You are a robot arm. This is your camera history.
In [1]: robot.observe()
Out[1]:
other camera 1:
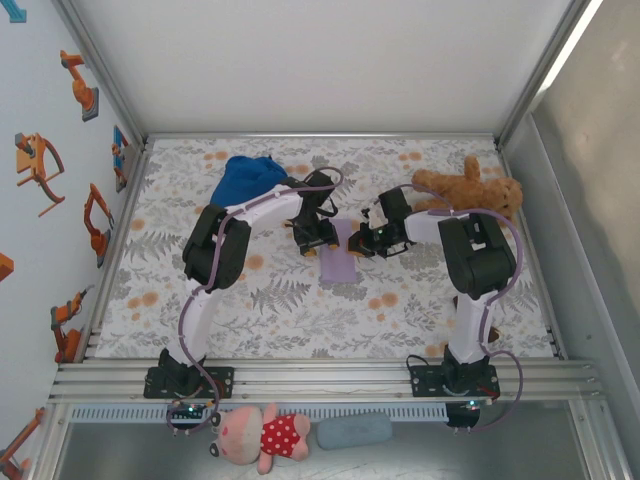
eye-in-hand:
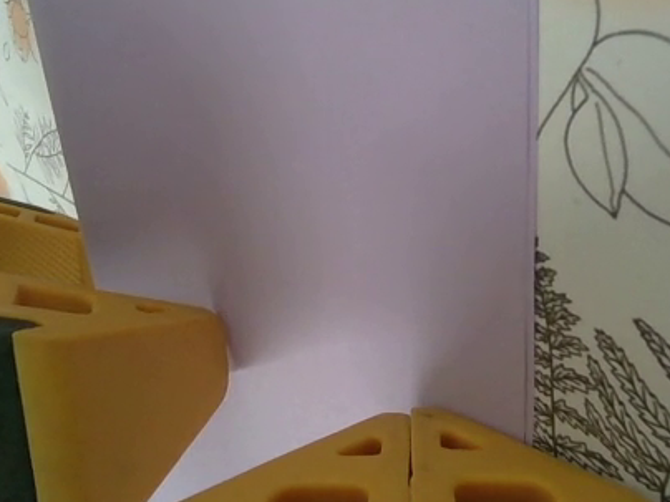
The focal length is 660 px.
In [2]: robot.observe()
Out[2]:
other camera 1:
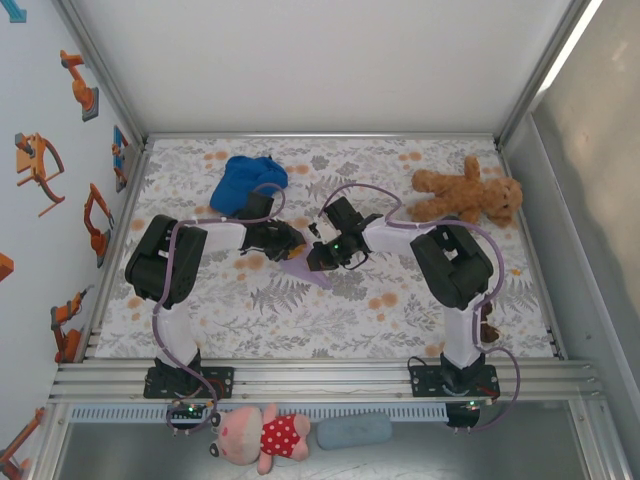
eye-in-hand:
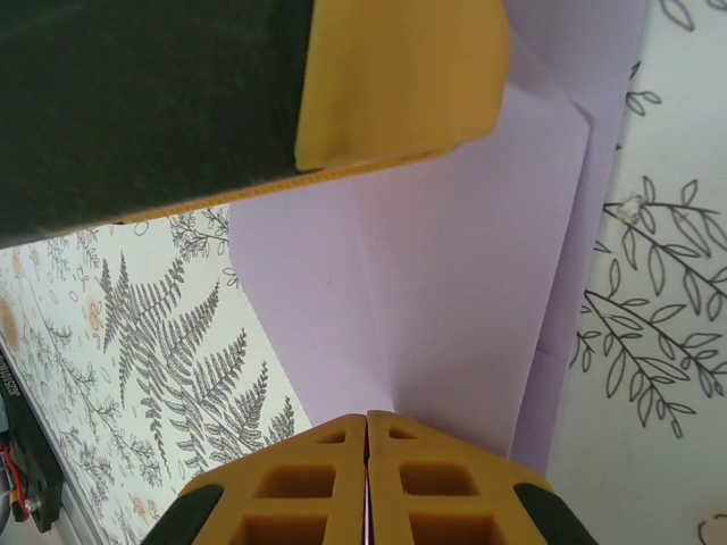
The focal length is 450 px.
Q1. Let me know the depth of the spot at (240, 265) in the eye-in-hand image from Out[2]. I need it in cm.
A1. 13.5

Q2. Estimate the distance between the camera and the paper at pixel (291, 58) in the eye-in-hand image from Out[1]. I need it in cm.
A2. 8.5

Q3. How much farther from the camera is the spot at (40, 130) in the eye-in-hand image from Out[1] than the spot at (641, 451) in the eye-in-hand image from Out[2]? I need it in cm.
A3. 13.1

